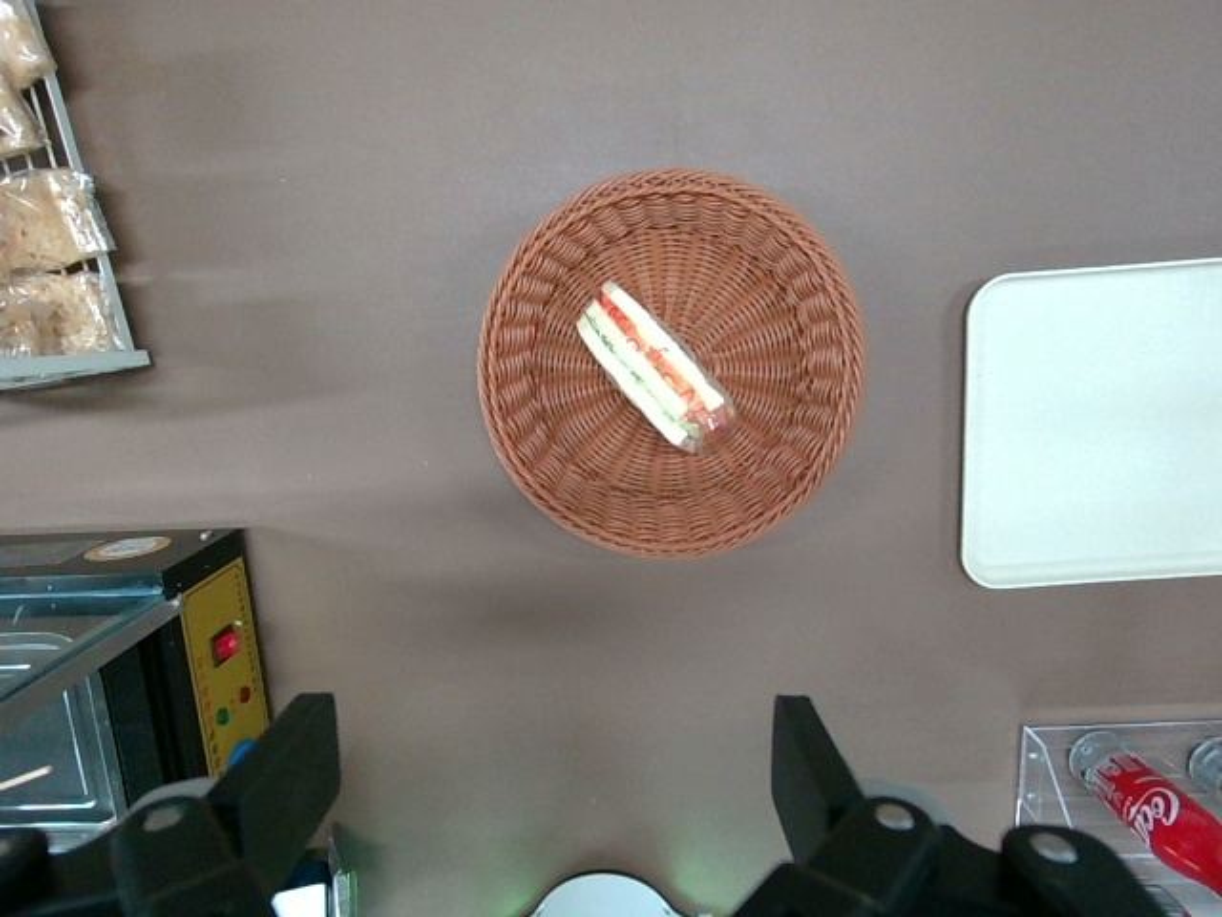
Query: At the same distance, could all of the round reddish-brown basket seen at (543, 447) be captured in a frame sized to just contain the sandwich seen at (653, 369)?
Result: no
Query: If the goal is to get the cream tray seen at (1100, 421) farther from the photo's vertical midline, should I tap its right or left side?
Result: left
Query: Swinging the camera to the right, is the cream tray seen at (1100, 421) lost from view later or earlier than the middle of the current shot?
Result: later
